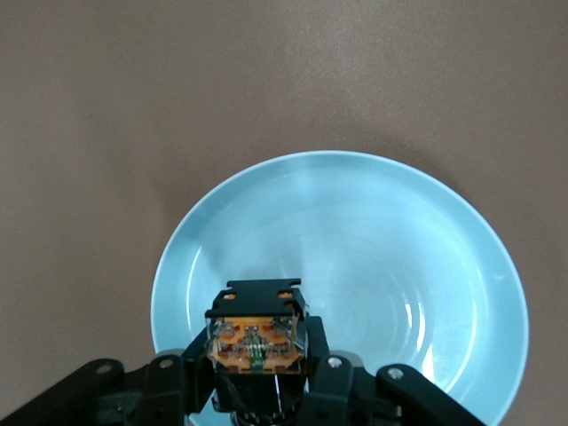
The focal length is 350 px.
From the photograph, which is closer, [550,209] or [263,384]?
[263,384]

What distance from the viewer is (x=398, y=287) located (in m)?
0.18

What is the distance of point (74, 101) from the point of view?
19.0 cm

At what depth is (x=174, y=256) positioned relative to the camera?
18.3 cm

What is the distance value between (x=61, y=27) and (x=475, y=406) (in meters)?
0.30

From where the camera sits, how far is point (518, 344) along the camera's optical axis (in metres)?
0.16

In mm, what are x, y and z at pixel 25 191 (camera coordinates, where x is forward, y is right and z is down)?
(204, -156, -15)

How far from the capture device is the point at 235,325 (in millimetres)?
126

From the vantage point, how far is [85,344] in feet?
0.72

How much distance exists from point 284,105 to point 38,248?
0.17m

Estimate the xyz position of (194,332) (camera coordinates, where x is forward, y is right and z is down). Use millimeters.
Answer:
(199, -53, 67)

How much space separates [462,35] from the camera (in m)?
0.16

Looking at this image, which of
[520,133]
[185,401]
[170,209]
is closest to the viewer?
[185,401]

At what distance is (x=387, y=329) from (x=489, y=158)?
10.2 cm

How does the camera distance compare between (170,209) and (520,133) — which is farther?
(170,209)

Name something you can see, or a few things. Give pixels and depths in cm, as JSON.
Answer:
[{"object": "switch", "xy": [256, 335], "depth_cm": 12.6}, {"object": "blue plate", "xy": [416, 267], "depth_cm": 17.7}]

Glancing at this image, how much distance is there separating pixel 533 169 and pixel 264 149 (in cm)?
13.3

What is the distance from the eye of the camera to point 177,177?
0.623 ft
